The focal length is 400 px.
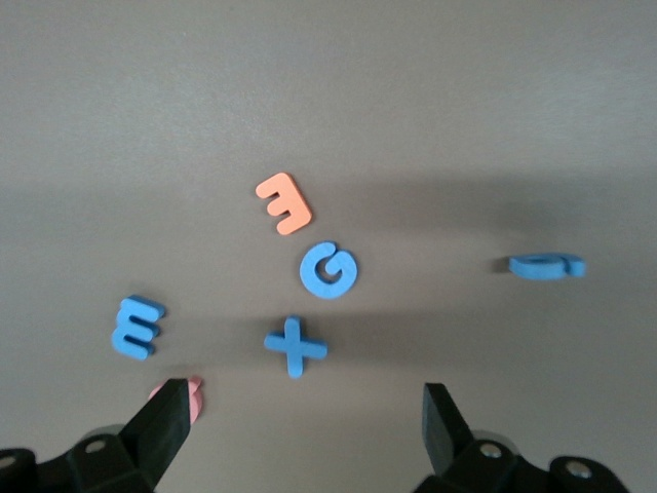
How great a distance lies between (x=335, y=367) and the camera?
0.820 ft

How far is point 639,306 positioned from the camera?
0.765ft

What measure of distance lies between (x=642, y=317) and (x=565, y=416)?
7.6 cm

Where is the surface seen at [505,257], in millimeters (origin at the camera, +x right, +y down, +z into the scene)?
(101, 4, 230)

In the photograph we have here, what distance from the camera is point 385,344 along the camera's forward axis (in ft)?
0.804

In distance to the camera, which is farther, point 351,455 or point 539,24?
point 351,455

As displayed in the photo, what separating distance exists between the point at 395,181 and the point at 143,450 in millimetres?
171

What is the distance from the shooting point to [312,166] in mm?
224

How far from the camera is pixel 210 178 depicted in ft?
0.746

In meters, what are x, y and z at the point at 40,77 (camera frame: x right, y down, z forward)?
(-0.162, -0.096, 0.219)

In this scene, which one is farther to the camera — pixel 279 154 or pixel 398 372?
pixel 398 372

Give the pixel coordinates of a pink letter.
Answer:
[192,395]

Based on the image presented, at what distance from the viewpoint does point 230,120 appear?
0.220 m

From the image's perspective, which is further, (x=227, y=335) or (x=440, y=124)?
(x=227, y=335)

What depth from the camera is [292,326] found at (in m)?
0.238

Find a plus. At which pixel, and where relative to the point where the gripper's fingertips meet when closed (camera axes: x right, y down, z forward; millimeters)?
(295,345), offset (-12, -5, 76)

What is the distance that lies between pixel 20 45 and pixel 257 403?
0.810 feet

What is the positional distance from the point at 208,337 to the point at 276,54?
0.559 feet

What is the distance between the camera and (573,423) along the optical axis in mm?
251
